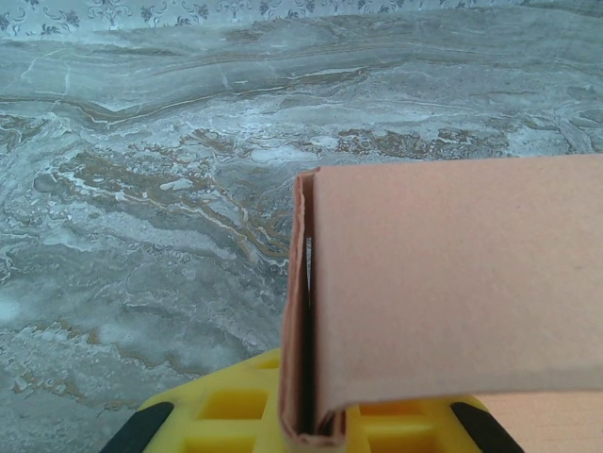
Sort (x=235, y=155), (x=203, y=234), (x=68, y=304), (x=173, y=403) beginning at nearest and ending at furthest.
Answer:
(x=173, y=403), (x=68, y=304), (x=203, y=234), (x=235, y=155)

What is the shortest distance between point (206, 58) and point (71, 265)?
202 millimetres

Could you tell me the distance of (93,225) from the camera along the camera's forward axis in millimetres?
175

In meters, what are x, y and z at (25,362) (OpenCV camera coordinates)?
(-0.101, 0.049, 0.132)

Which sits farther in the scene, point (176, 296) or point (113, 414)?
point (176, 296)

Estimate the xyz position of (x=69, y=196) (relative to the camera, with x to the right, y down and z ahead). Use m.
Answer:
(-0.120, -0.015, 0.185)

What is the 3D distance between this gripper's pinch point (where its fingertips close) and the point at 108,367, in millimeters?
85

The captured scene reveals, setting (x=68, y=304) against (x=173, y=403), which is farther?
(x=68, y=304)

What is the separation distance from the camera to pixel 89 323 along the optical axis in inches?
5.67

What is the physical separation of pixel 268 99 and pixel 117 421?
210 millimetres

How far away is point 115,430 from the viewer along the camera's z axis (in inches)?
4.76

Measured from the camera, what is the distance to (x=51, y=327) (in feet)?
0.463

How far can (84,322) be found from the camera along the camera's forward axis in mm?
144

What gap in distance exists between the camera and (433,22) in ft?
1.271

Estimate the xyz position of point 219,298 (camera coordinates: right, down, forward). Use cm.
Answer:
(-3.7, 3.0, 15.6)

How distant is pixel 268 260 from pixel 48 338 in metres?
0.091

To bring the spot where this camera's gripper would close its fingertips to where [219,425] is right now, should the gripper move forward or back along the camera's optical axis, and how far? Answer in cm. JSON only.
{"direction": "back", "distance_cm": 3.5}

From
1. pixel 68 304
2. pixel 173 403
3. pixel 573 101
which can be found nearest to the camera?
pixel 173 403

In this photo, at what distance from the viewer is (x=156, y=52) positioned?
0.292m

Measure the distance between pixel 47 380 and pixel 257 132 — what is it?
0.166 meters

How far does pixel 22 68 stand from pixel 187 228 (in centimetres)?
20.0

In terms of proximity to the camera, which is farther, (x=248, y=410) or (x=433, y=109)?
(x=433, y=109)

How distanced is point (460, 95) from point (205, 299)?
250mm

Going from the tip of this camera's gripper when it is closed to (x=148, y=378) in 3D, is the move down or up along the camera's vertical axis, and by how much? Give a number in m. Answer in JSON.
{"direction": "down", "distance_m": 0.020}

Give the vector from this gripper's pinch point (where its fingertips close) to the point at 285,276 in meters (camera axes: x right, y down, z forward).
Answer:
(-0.010, -0.013, 0.073)

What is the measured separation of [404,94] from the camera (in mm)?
281

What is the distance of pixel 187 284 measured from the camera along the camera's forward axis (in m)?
0.159
